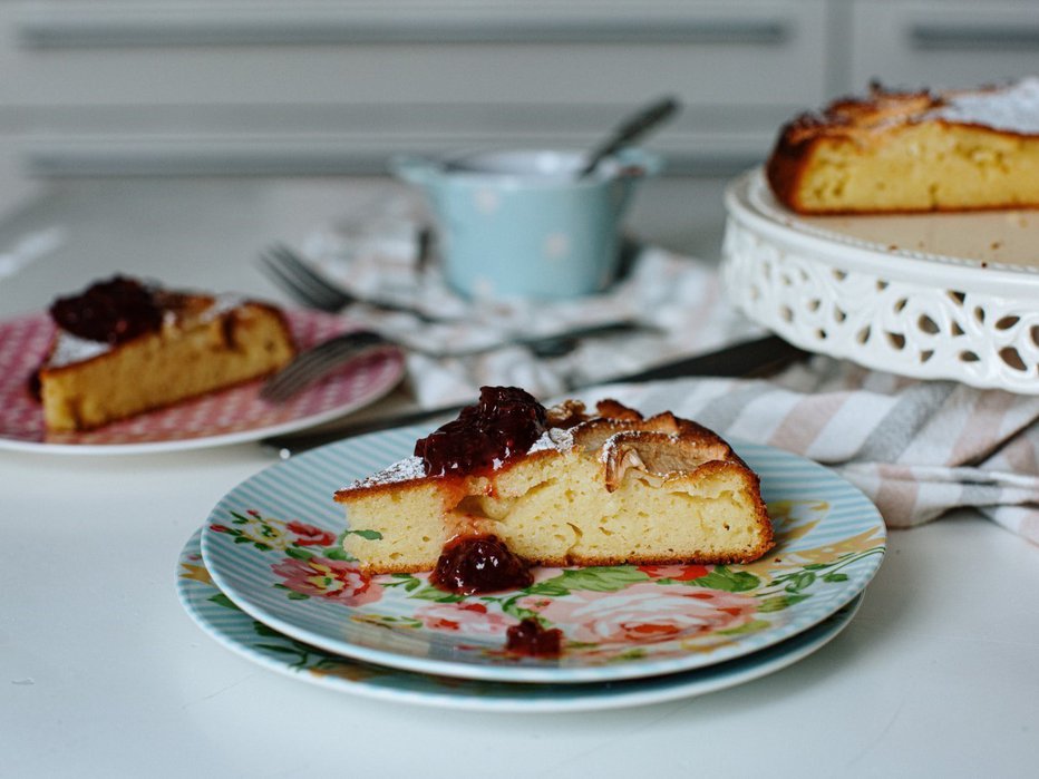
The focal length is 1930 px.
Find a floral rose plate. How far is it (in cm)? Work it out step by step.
Pixel: (450, 687)
Edges: (194, 620), (846, 625)
Apparent span = sqrt((846 - 194)**2 + (625 - 620)**2) = 652 px
Actual span ~ 17.7 cm
Depth = focal length * actual span / apparent span = 1930 * 17.7 / 652 = 52.4 cm
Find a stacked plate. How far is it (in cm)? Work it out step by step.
Pixel: (463, 640)
Edges: (178, 590), (858, 601)
Apparent span = sqrt((858 - 178)**2 + (601 - 590)**2) = 680 px
Actual span ~ 19.5 cm
Depth = focal length * actual span / apparent span = 1930 * 19.5 / 680 = 55.3 cm
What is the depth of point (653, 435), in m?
0.595
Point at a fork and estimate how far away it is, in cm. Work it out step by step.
Pixel: (377, 342)
Edges: (263, 386), (648, 325)
Apparent span = sqrt((648 - 263)**2 + (386 - 325)**2) = 390 px
Actual span ~ 15.3 cm
Depth = focal length * actual span / apparent span = 1930 * 15.3 / 390 = 75.7 cm
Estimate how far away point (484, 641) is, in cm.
53.7
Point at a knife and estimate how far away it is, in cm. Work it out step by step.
Pixel: (683, 367)
Edges: (260, 442), (799, 349)
Apparent span = sqrt((799 - 260)**2 + (442 - 349)**2) = 547 px
Actual span ~ 21.5 cm
Depth = focal length * actual span / apparent span = 1930 * 21.5 / 547 = 75.9 cm
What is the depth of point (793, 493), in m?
0.613
